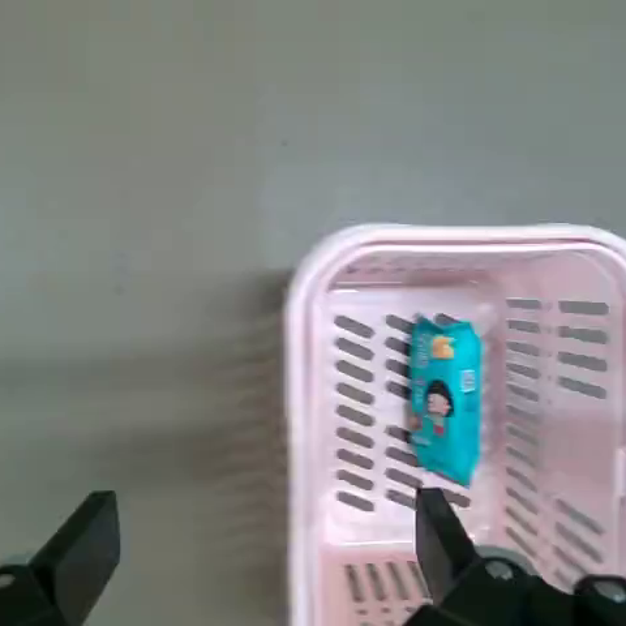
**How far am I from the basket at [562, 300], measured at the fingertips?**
25.8 centimeters

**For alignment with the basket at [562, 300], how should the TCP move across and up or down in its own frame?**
right by 18.0 centimeters, up by 4.4 centimeters

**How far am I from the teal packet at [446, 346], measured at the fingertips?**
24.4 centimeters

